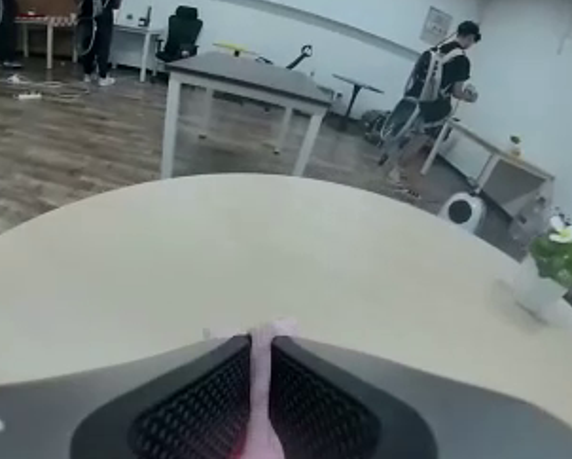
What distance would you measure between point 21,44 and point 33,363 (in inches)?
233.33

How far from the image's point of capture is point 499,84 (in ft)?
10.379

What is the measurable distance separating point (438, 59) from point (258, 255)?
2.689 meters

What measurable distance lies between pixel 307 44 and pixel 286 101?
329.0 centimetres

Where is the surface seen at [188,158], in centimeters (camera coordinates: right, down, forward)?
(-73.9, -53.3, 204.7)

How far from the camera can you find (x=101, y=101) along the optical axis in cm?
248.7

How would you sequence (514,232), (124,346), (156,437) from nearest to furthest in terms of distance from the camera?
1. (156,437)
2. (124,346)
3. (514,232)

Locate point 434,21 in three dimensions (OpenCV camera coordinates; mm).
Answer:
(2375, -3135, 3527)

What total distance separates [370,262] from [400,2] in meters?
4.775

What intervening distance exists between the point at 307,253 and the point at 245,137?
101.66 inches

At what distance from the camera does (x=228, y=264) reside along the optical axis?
0.296 metres

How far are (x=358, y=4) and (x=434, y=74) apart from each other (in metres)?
2.268

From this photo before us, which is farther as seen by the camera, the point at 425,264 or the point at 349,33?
the point at 349,33

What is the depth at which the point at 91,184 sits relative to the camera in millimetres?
1456

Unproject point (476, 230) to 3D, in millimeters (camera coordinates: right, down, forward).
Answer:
(1472, 33, 2026)

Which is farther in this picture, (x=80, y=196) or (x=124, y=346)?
(x=80, y=196)

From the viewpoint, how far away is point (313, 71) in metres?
3.971

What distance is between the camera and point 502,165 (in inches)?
122.37

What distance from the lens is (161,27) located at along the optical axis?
341.7 cm

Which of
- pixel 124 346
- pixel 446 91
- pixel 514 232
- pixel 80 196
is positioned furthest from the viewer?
pixel 514 232

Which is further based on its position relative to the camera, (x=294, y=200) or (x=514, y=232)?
(x=514, y=232)

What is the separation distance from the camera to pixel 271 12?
11.240ft

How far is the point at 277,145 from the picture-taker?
2579mm
